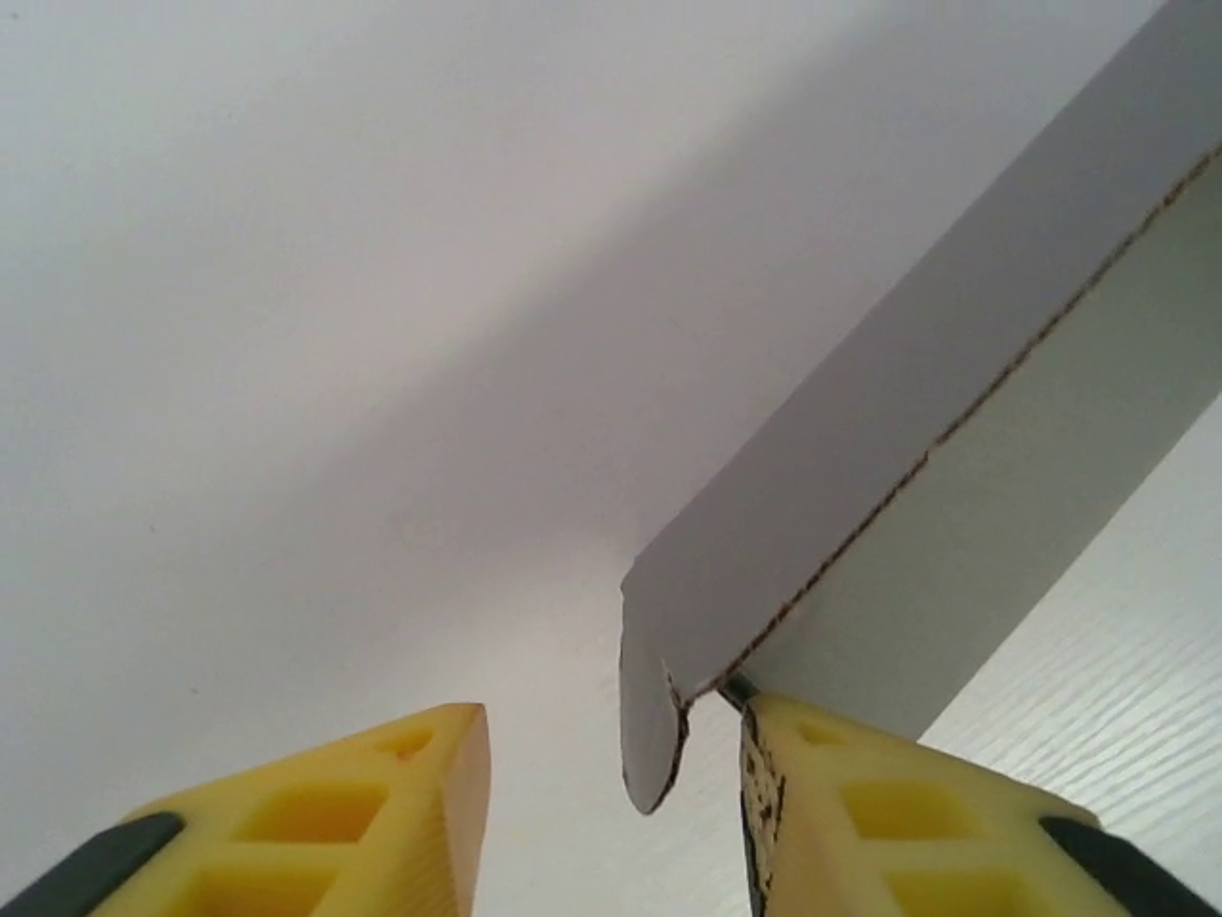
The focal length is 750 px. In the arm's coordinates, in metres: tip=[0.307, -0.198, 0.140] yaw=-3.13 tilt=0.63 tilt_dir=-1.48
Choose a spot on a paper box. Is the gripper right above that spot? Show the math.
Paper box: pixel (1045, 415)
Going straight down, the gripper lands at: (642, 652)
Gap right in the picture ≈ 0.118 m
Gap up in the picture ≈ 0.069 m
Picture right, in the arm's axes = (cos(yaw), sin(yaw)) = (cos(-3.13), sin(-3.13)) = (-1.000, -0.012)
Picture up, in the arm's axes = (-sin(yaw), cos(yaw)) = (0.012, -1.000)
Move = gap right × picture right + gap up × picture up = 0.118 × (-1.000, -0.012) + 0.069 × (0.012, -1.000) = (-0.117, -0.070) m
Goal = tip + move = (0.307, -0.198) + (-0.117, -0.070) = (0.190, -0.268) m
Distance to move = √((-0.117)² + (-0.070)²) = 0.136 m
Lined up (within 0.02 m)? 0.136 ≥ 0.02, so no
